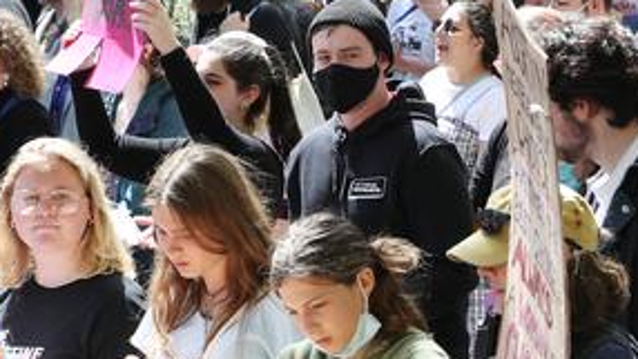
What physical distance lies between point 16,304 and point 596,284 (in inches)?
64.8

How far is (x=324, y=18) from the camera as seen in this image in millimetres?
7225

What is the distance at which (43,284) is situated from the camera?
565cm

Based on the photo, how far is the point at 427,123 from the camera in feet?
23.0

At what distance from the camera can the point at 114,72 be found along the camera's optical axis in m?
7.38

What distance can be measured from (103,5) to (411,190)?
1.35 meters

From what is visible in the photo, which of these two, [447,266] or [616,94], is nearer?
[616,94]

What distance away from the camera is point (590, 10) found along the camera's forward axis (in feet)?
33.4

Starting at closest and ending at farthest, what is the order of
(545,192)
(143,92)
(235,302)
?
(545,192), (235,302), (143,92)

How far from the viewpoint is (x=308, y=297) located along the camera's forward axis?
483cm

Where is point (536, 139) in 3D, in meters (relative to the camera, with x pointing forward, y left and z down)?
(4.13, -0.38, -0.07)

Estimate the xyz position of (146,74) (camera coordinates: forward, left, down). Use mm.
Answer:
(8236, 603, -365)

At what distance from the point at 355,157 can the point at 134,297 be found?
155cm

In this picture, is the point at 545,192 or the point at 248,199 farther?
the point at 248,199

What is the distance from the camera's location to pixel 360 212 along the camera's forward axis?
22.6 ft

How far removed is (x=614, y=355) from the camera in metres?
4.52

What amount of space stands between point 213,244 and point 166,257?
135mm

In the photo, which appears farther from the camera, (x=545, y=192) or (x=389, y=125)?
(x=389, y=125)

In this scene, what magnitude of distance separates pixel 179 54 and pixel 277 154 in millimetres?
740

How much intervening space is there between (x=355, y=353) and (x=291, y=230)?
0.95 ft

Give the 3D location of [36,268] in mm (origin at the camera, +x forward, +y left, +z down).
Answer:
(5674, 678, 215)

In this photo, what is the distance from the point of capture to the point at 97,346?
5466mm

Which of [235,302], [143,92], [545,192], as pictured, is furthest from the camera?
[143,92]
